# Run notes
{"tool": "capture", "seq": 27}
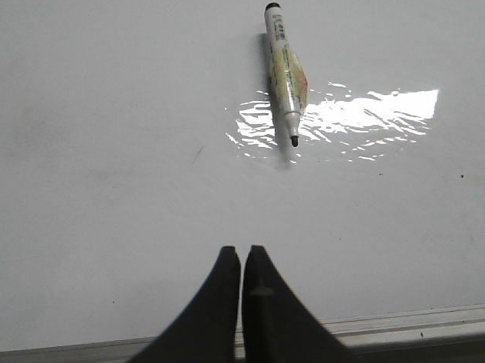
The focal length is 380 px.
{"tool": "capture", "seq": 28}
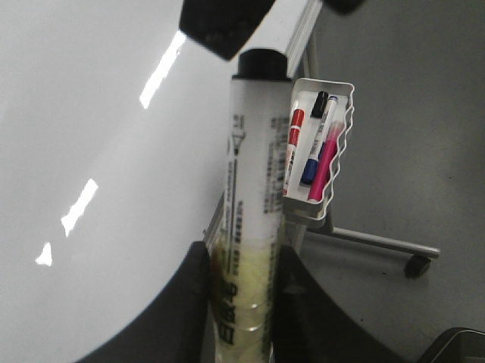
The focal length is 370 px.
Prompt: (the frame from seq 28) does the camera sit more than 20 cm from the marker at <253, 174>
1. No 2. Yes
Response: 1

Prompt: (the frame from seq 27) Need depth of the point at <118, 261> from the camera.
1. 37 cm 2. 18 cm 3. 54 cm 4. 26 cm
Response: 4

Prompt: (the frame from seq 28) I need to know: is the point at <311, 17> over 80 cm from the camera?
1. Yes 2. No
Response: 2

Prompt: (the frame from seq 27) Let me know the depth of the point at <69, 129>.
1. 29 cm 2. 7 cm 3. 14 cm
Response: 1

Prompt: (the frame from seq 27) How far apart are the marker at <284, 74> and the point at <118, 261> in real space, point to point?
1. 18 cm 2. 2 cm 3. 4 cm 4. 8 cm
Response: 1

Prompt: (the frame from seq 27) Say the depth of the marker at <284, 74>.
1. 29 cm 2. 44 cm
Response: 1

